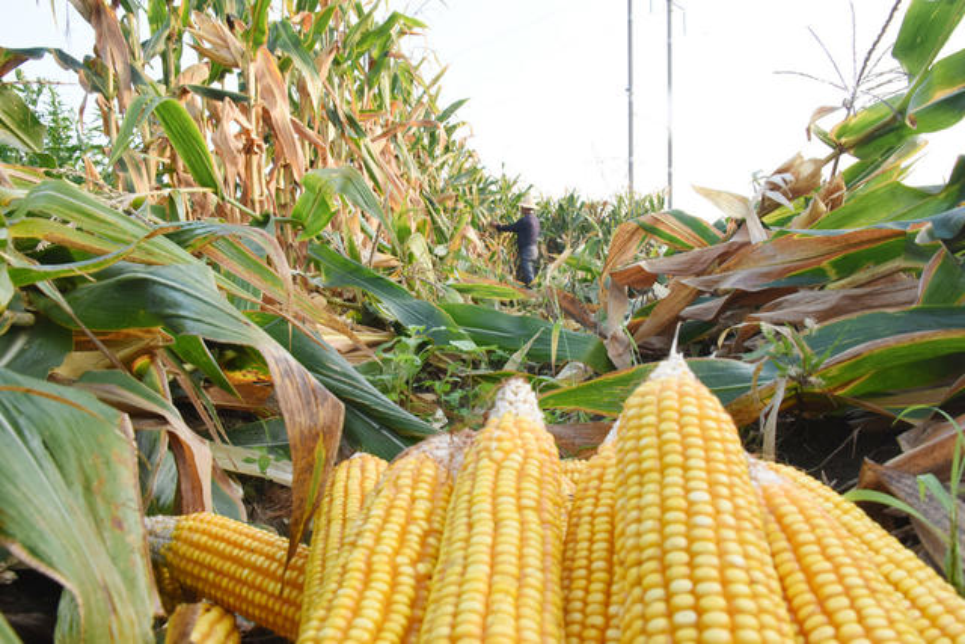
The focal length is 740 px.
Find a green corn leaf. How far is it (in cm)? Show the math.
Location: (631, 379)
Edges: (540, 400), (772, 373)
Size in pixels = √((772 - 540)² + (400 - 373)²) = 234 px
Actual size ≈ 25.1 cm
Distance from the camera = focal length × actual size / size in pixels = 740 × 25.1 / 234 = 79.4 cm
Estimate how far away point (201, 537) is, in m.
0.534
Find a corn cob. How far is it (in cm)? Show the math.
Location: (338, 516)
Edges: (302, 614), (365, 454)
Size in pixels = √((365 - 302)² + (614 - 454)²) = 172 px
Actual size ≈ 12.0 cm
Distance from the camera = focal length × actual size / size in pixels = 740 × 12.0 / 172 = 51.6 cm
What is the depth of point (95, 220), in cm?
60.6
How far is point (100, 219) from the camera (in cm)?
60.8
